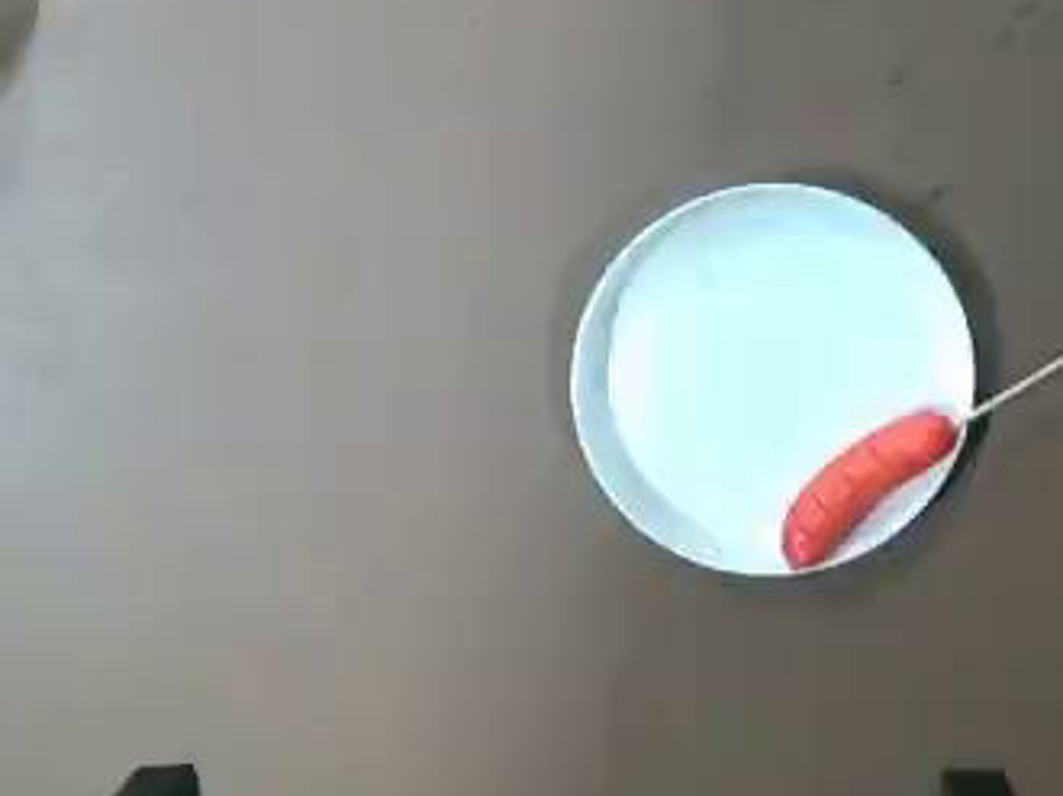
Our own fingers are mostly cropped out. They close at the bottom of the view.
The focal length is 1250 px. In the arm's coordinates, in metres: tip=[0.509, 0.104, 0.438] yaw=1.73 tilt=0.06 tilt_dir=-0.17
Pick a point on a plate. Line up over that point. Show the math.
Plate: pixel (742, 343)
Where the gripper would land: (651, 299)
Gap right in the picture ≈ 0.042 m
Gap up in the picture ≈ -0.021 m
Picture right, in the arm's axes = (cos(yaw), sin(yaw)) = (cos(1.73), sin(1.73)) = (-0.159, 0.987)
Picture up, in the arm's axes = (-sin(yaw), cos(yaw)) = (-0.987, -0.159)
Move = gap right × picture right + gap up × picture up = 0.042 × (-0.159, 0.987) + (-0.021) × (-0.987, -0.159) = (0.014, 0.045) m
Goal = tip + move = (0.509, 0.104) + (0.014, 0.045) = (0.523, 0.149) m
Distance to move = √(0.014² + 0.045²) = 0.047 m
Lined up already (within 0.02 m)? 0.047 ≥ 0.02, so no
